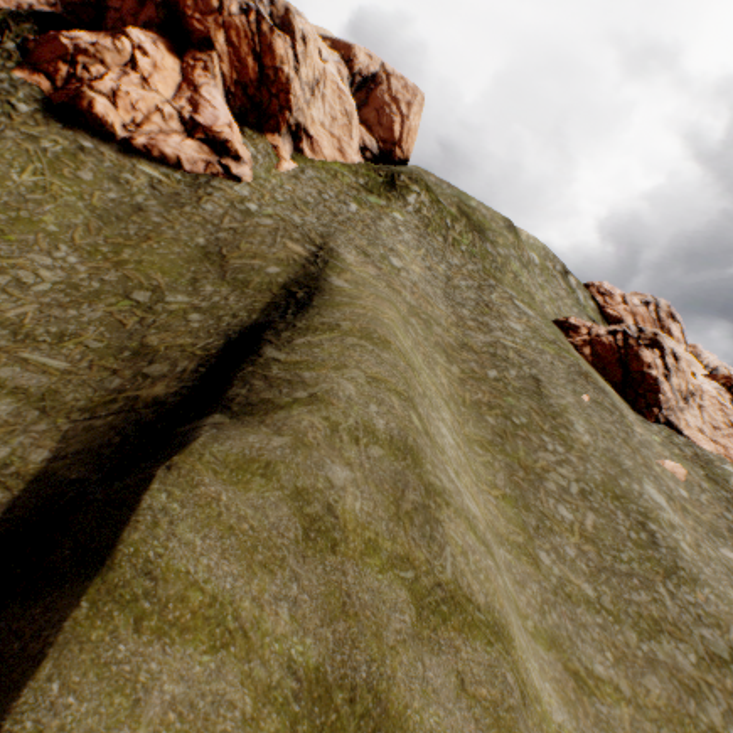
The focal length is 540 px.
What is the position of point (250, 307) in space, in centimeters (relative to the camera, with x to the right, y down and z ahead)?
(-517, -263, 2484)

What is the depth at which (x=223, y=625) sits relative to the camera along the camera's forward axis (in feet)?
32.3

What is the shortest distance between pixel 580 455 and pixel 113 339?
2226 cm

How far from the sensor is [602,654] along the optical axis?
17.3 metres

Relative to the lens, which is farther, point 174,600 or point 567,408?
point 567,408

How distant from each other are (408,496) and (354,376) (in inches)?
195

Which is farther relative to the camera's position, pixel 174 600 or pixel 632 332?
pixel 632 332

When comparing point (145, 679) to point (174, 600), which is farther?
point (174, 600)

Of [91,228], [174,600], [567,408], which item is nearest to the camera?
[174,600]

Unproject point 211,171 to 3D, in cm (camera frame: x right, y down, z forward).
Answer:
(-1051, -1338, 3820)

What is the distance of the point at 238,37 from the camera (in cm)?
4269

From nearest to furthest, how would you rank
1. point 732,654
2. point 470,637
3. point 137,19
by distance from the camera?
point 470,637 < point 732,654 < point 137,19

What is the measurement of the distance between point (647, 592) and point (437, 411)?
11.1 metres

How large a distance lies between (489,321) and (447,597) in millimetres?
28117

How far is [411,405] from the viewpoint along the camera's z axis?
733 inches

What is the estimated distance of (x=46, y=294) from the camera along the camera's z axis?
77.4 feet

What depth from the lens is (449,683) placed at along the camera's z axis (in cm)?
1138

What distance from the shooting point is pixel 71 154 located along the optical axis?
32.8 m

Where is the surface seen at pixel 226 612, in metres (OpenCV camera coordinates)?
(-2.55, 4.55, 10.01)

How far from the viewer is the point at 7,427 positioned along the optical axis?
17.1 meters

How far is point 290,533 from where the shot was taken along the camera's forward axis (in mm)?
11867

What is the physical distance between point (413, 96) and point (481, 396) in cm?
3972

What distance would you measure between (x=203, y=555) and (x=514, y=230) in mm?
54089
